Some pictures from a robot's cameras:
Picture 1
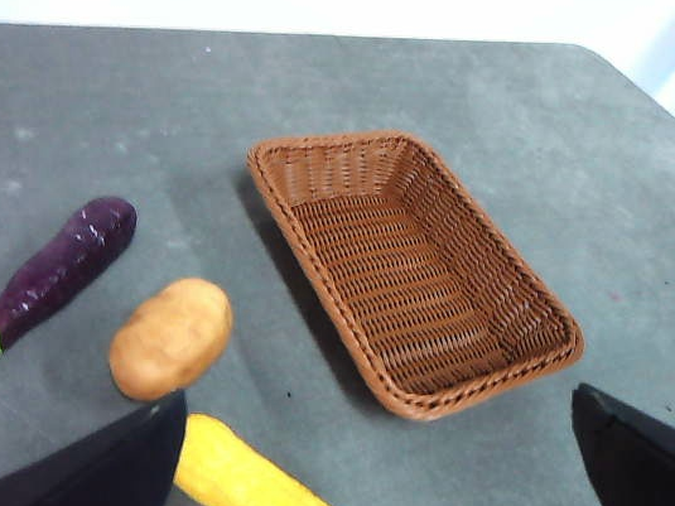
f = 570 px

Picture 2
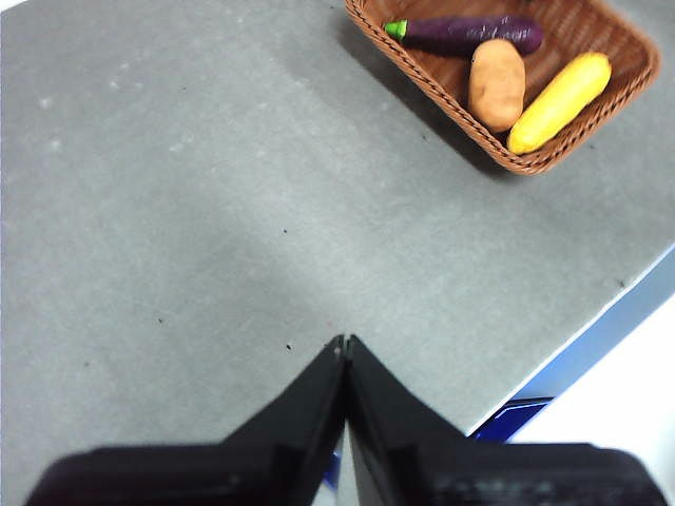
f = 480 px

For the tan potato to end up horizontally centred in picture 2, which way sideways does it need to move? left
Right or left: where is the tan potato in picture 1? left
